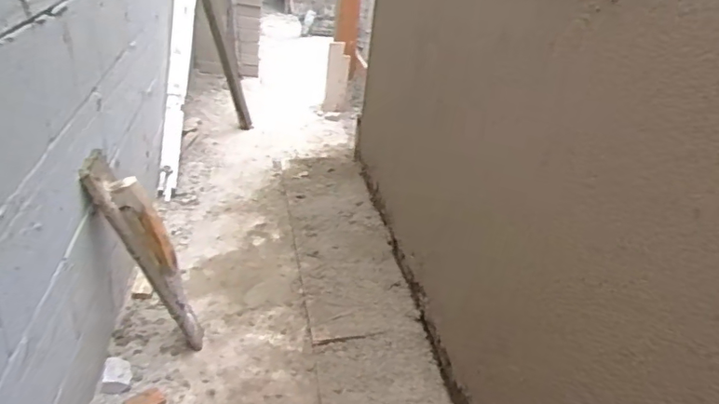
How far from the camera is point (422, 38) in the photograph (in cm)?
150.6

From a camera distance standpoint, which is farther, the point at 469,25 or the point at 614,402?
the point at 469,25

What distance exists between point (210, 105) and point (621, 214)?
2422 millimetres

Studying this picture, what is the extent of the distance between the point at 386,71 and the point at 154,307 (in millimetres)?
1049

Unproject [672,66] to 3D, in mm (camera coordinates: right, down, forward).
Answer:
(359, -155, 610)

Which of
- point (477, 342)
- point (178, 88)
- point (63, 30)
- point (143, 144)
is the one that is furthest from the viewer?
point (178, 88)

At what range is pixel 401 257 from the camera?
5.522ft

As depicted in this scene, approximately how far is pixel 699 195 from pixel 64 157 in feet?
3.06

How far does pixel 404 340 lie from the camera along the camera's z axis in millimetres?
1414

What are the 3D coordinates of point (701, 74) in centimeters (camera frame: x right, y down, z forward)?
(36.9, -13.7, 57.4)

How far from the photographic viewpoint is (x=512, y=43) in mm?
990

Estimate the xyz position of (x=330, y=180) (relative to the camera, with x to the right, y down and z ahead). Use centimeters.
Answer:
(-12.0, -9.0, 218.9)

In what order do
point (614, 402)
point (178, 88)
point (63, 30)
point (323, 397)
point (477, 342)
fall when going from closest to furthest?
point (614, 402)
point (63, 30)
point (477, 342)
point (323, 397)
point (178, 88)

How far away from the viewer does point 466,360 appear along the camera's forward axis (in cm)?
116.2

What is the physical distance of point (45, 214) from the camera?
2.846 ft

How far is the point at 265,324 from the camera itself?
4.753 ft

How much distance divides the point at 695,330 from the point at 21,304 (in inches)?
34.09

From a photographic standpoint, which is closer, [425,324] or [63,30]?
[63,30]

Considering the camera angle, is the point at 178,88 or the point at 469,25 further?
the point at 178,88

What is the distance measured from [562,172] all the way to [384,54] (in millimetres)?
1118

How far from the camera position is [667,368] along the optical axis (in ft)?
2.08

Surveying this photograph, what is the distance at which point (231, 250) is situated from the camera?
174.3cm

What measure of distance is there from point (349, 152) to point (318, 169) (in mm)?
255
